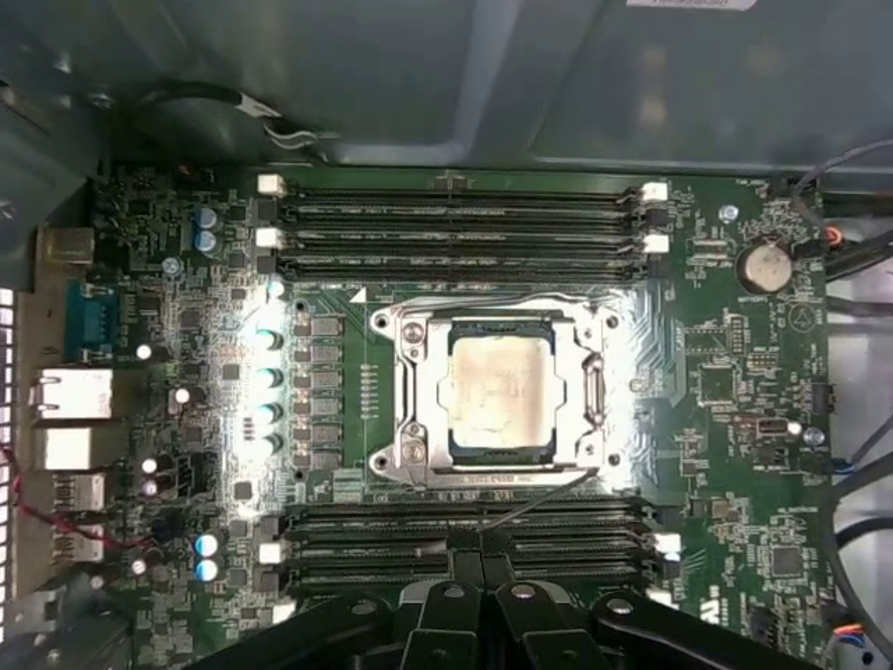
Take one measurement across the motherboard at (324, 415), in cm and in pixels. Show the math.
True size ≈ 30.4 cm
Endpoints: (42, 418), (830, 411)
Apparent size = √((830 − 42)² + (418 − 411)²) = 788 px
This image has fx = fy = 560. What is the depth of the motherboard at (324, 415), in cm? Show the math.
Depth = focal length × true size / apparent size = 560 × 30.4 / 788 = 21.6 cm
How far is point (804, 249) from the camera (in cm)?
23.2
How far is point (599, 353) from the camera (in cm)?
22.4
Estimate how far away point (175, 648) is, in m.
0.212
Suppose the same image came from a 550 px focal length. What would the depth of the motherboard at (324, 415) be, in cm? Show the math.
Depth = focal length × true size / apparent size = 550 × 30.4 / 788 = 21.2 cm
